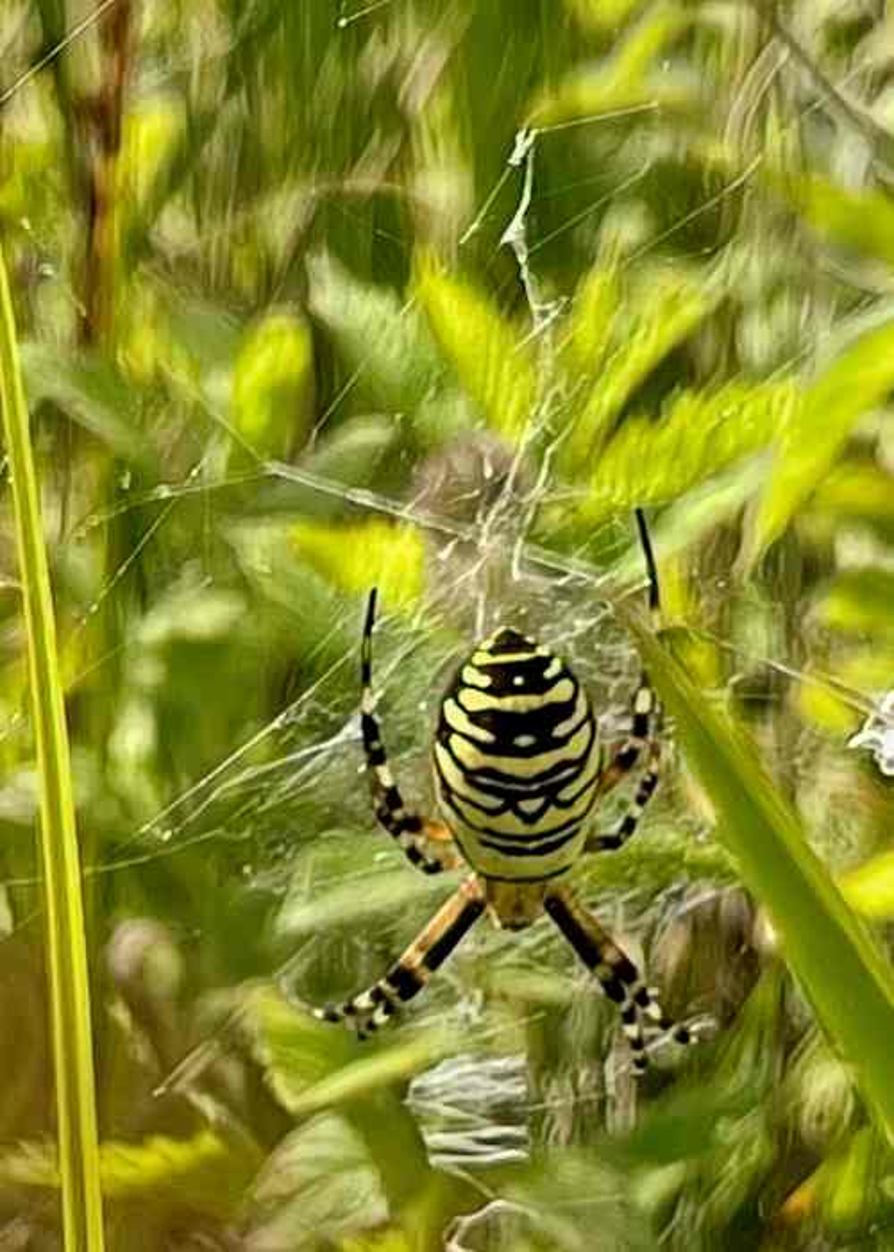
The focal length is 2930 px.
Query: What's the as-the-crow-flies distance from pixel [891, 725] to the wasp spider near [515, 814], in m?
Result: 0.026 meters.
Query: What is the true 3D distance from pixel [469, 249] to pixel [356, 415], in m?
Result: 0.014 meters.
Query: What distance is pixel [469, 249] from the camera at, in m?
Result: 0.197 meters.
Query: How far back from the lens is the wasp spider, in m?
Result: 0.186 meters.
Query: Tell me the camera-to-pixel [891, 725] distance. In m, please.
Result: 0.192 meters.
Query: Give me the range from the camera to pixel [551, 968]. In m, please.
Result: 0.201 meters.
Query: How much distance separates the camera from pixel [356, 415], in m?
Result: 0.200 meters.
